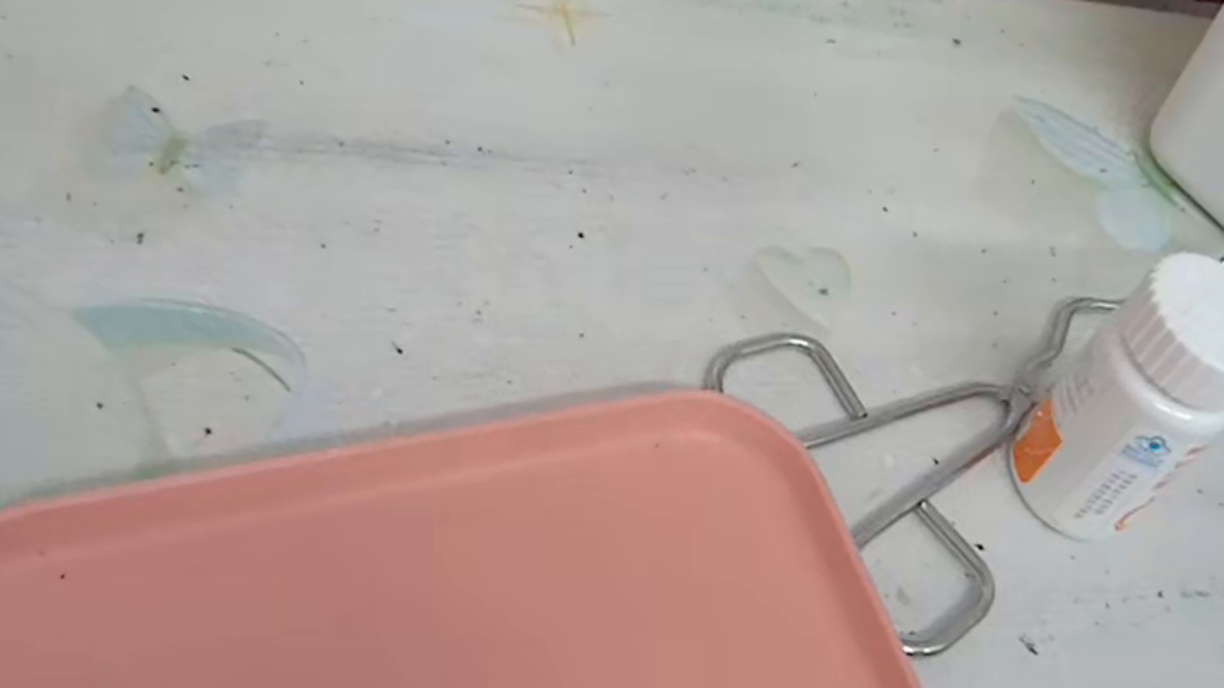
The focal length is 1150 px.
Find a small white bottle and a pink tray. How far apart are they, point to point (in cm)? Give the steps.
Small white bottle: at (1187, 349), depth ≈ 31.0 cm
Pink tray: at (172, 685), depth ≈ 25.4 cm
Gap across the image ≈ 25.3 cm
Depth gap = 31.0 − 25.4 = 5.6 cm
Distance = √(gap across the image² + depth gap²) = √(25.3² + 5.6²) = 25.9 cm
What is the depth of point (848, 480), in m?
0.355
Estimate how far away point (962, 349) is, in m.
0.403
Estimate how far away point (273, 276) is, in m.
0.330
